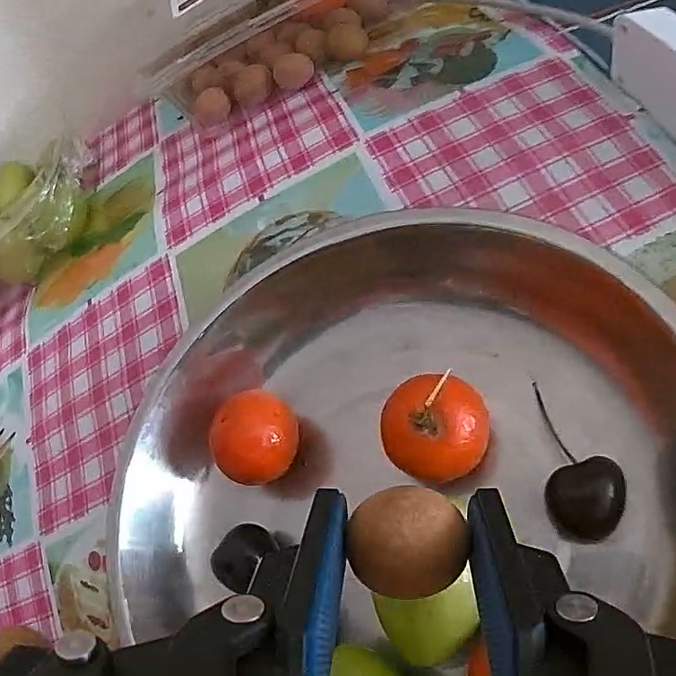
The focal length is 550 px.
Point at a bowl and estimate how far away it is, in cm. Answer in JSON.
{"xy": [476, 278], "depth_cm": 21.2}
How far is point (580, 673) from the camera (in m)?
0.067
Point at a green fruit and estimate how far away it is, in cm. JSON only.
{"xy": [431, 623], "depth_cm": 14.9}
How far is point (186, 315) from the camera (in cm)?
26.6
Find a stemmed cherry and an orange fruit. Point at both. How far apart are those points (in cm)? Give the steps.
Stemmed cherry: at (585, 498), depth ≈ 16.4 cm
Orange fruit: at (436, 428), depth ≈ 17.4 cm
Gap in the image plane ≈ 5.2 cm
Depth gap = 17.4 − 16.4 = 1.0 cm
Straight-line distance = √(gap in the image plane² + depth gap²) = √(5.2² + 1.0²) = 5.3 cm
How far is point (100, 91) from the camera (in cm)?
36.3
